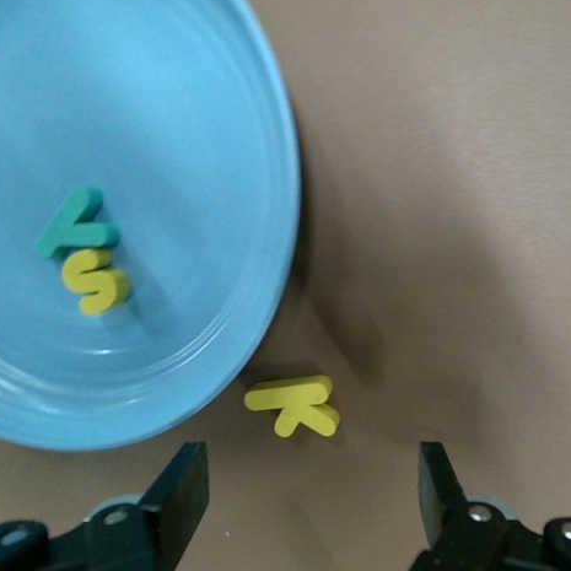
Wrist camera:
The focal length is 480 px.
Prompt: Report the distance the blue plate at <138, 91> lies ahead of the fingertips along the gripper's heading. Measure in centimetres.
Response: 2.1

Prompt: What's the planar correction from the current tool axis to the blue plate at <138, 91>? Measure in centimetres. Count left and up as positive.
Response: 6.5, 13.1

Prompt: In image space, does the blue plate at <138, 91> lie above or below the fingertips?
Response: above

